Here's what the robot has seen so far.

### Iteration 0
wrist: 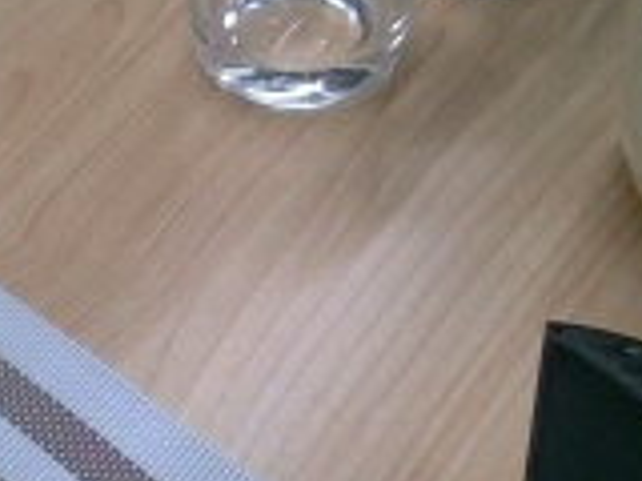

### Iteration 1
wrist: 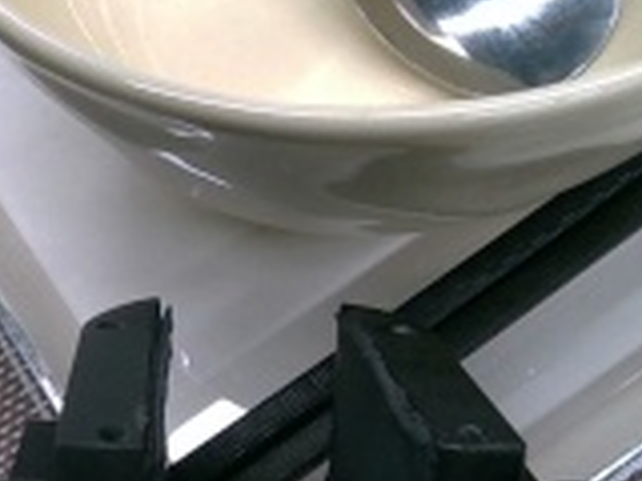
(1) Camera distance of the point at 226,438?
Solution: Approximately 9.6cm.
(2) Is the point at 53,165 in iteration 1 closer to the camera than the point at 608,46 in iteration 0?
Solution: Yes.
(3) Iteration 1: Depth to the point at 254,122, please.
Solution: Approximately 7.9cm.
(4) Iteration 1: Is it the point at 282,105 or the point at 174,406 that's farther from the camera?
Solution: The point at 174,406.
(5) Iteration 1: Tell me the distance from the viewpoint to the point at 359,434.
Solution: Approximately 8.9cm.
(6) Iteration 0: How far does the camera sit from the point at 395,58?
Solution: Approximately 26.9cm.
